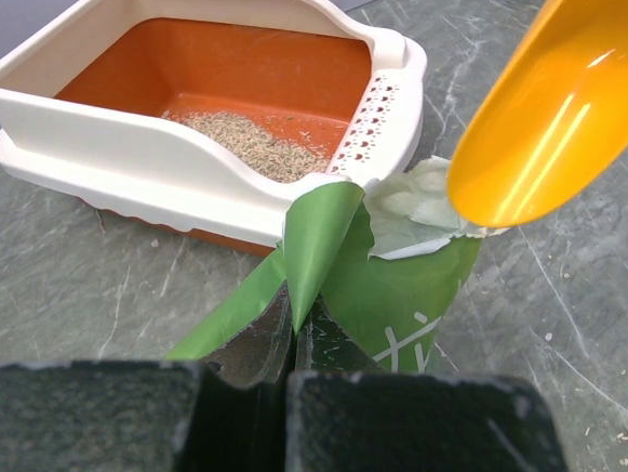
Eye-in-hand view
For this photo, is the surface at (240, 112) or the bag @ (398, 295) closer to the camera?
The bag @ (398, 295).
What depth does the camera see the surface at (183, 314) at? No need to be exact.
About 0.41 meters.
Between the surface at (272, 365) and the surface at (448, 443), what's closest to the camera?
Going with the surface at (448, 443).
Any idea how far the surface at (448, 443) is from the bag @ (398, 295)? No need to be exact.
Roughly 0.14 meters in a straight line.
